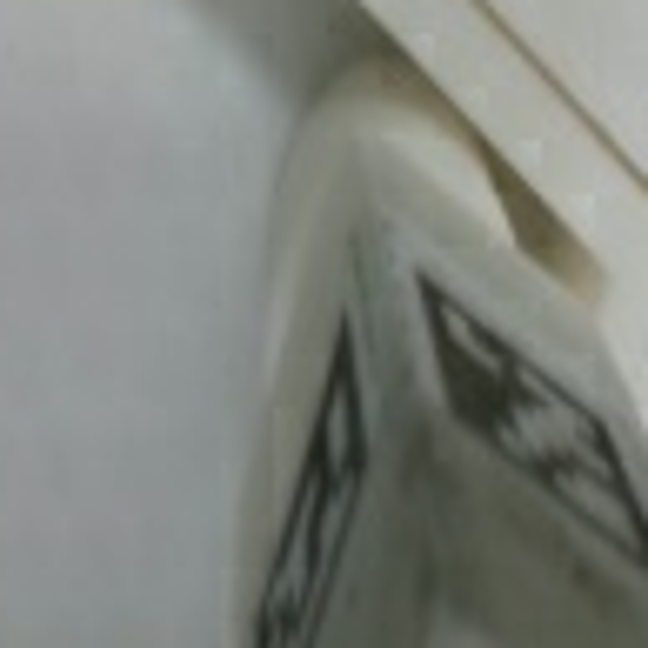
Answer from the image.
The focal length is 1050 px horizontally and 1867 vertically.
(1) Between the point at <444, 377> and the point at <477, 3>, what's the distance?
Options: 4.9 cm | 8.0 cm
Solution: 4.9 cm
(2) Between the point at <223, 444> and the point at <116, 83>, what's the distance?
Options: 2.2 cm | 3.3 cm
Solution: 3.3 cm
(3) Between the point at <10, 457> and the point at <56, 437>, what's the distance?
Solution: 0.7 cm
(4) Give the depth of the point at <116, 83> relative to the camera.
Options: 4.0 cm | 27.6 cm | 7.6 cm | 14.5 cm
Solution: 14.5 cm
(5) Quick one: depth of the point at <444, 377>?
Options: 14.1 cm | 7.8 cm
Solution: 7.8 cm
